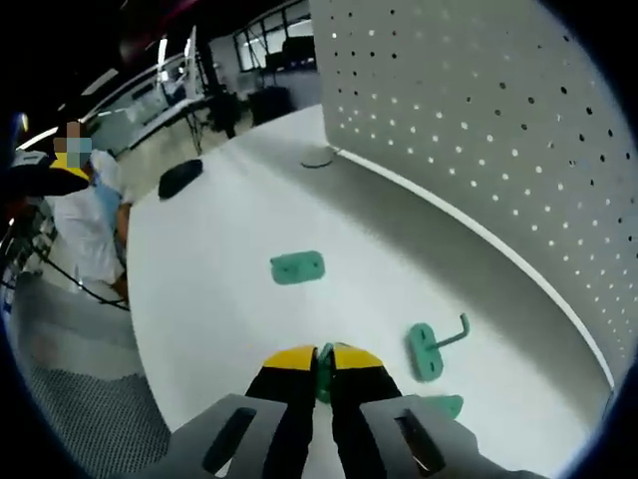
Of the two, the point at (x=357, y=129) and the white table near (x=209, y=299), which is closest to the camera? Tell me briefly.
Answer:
the white table near (x=209, y=299)
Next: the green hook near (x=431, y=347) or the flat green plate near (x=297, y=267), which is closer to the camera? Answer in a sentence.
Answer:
I'd say the green hook.
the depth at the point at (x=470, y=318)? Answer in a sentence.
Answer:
It's about 5.4 inches away.
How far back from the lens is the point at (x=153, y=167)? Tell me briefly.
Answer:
About 86.6 inches from the camera.
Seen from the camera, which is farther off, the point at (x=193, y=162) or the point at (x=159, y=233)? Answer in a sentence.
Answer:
The point at (x=193, y=162) is farther.
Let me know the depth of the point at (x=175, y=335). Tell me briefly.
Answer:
Maybe 5.9 inches.
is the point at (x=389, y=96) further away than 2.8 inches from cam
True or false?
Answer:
True
